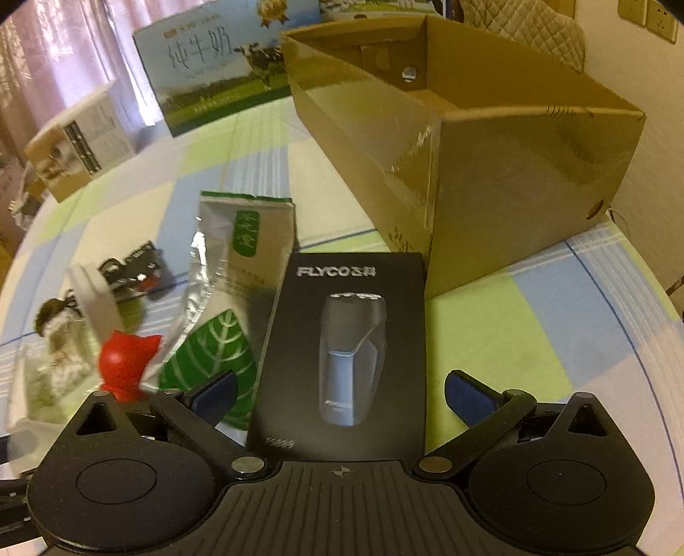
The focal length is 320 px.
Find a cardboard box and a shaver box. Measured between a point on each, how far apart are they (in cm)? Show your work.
Cardboard box: pixel (476, 149), depth ≈ 12.0 cm
Shaver box: pixel (340, 391), depth ≈ 13.7 cm
Offset in the image plane ≈ 12.0 cm
Depth offset = 13.7 − 12.0 = 1.7 cm
Straight-line distance = √(offset in the image plane² + depth offset²) = √(12.0² + 1.7²) = 12.1 cm
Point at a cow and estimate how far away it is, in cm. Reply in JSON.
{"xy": [267, 62], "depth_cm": 38.2}
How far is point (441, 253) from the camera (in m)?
0.173
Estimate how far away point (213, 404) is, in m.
0.102
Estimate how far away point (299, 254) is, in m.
0.187
